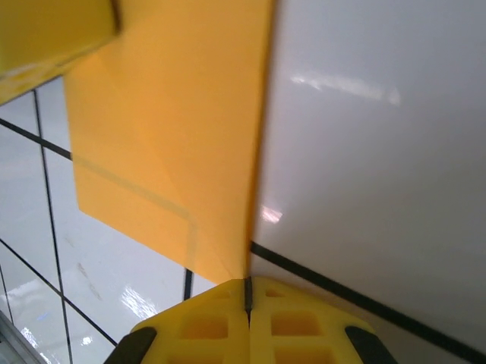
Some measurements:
For the thick yellow block at x=44, y=34, give the up-or-down offset from the gripper's boresight in the wrist image. A rough figure will do. Don't use digits.
=> Seven centimetres up.
How far past the fingertips, in the pointing direction, is the thick yellow block at x=44, y=34? A rough figure will do. Don't use digits.
=> Two centimetres.
Compared with the jaws, is the thick yellow block at x=44, y=34 on the left or the right?
=> Left.
